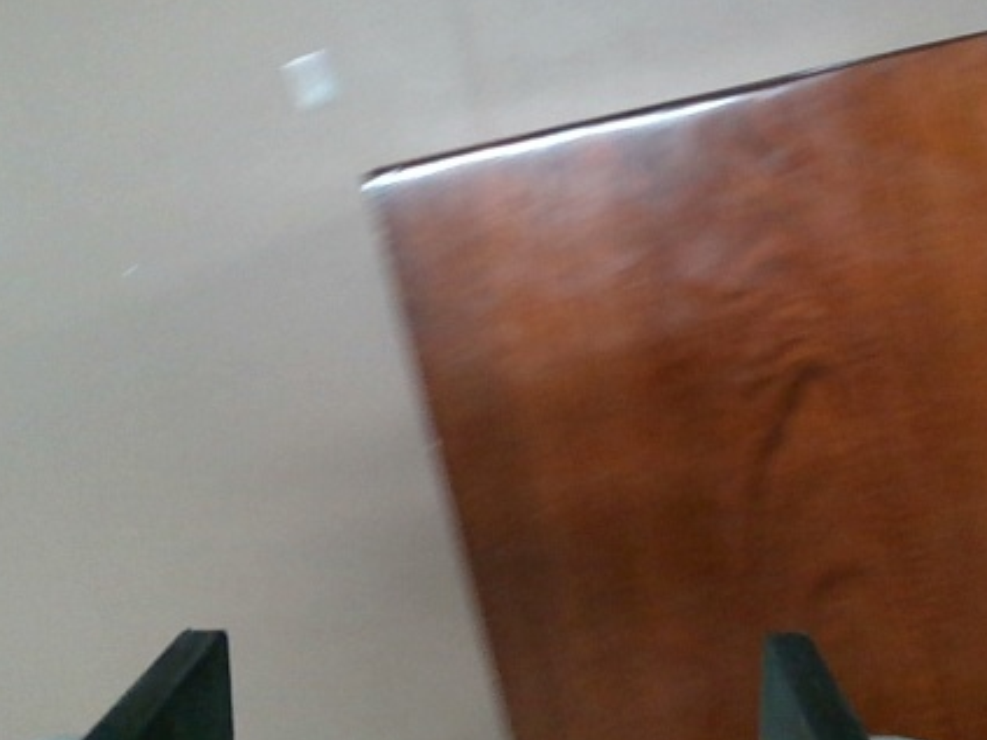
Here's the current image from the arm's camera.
Give me the side offset to the mahogany box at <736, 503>, measured from the fingertips.
A: 8.5cm to the left
B: 8.5cm to the right
B: 8.5cm to the right

Advance the TCP 30cm along its approach direction: would it remain short of the mahogany box?
A: Yes
B: No
B: No

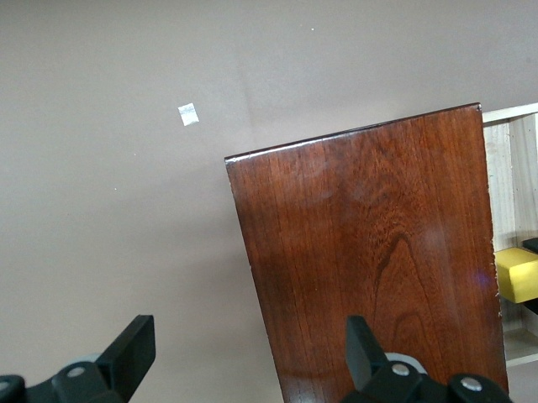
Give me the side offset to the block, measured from the fingertips.
A: 31.1cm to the right
B: 31.1cm to the left
A: 31.1cm to the right

Advance the TCP 40cm along its approach direction: would it remain short of the block?
A: No
B: Yes
A: No

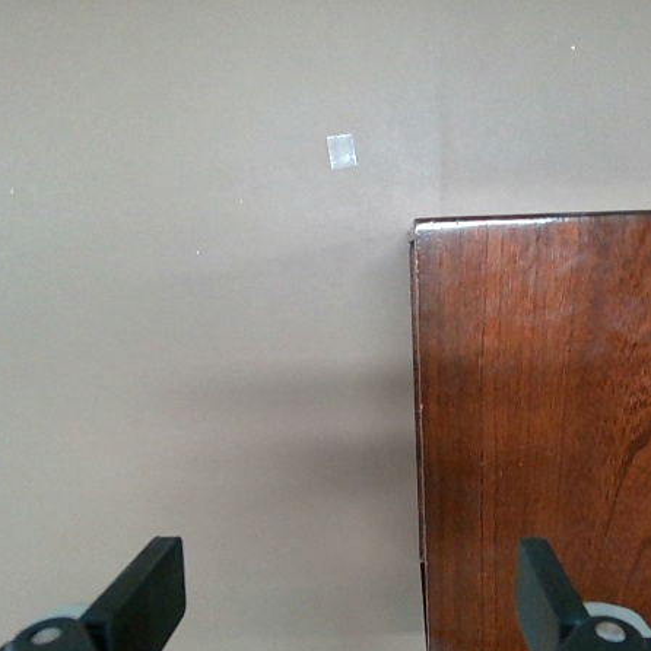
Give me the side offset to the box at <632, 443>, measured from the fingertips.
A: 16.3cm to the left
B: 16.3cm to the right
B: 16.3cm to the right

Advance the TCP 10cm along its approach direction: would it remain short of the box at <632, 443>?
A: Yes
B: No
A: Yes

